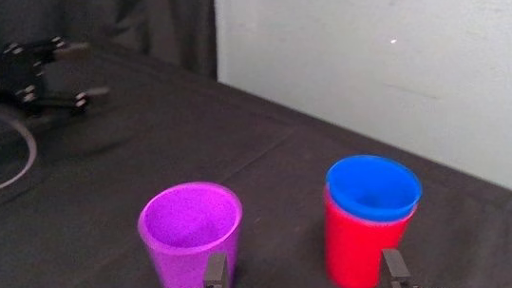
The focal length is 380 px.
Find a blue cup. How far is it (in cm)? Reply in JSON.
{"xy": [372, 187], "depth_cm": 29.7}
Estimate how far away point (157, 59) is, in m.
0.703
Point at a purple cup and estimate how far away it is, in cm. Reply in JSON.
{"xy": [191, 220], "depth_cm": 28.0}
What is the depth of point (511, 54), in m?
0.605
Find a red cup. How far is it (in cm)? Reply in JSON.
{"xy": [355, 240], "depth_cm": 25.4}
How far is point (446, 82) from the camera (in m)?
0.683
